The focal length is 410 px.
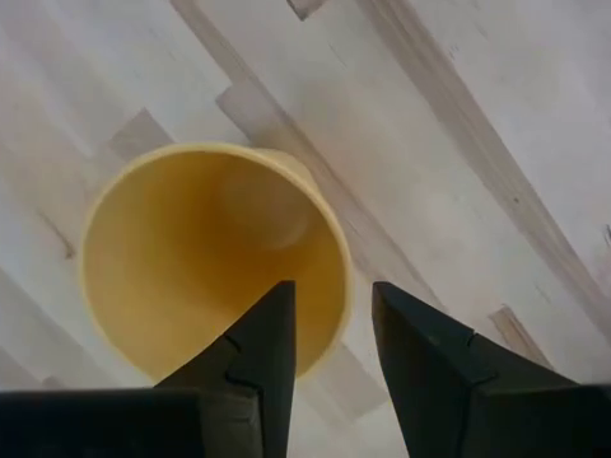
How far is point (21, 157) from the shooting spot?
0.738 feet

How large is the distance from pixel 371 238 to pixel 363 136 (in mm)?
54

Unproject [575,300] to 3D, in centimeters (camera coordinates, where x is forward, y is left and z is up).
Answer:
(22.6, -14.9, -4.0)

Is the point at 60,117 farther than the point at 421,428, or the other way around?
the point at 60,117

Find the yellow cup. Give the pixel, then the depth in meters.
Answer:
(210, 261), 0.200 meters

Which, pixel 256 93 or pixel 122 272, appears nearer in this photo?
pixel 122 272

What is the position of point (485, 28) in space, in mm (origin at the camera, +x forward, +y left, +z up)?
(191, -84, 93)

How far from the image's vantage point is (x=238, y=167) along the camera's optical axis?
21.5 cm

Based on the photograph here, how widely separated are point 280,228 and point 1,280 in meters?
0.174

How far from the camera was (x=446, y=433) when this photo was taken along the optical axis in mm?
69

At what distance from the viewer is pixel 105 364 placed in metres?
0.259

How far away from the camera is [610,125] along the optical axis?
199 mm

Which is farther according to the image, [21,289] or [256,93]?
[21,289]

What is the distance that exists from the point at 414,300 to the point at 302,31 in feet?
0.504

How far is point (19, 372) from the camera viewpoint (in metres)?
0.266

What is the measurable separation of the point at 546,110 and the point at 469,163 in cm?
4.3

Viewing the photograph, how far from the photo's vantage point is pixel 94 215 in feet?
0.394

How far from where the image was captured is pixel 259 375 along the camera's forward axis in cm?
6.1
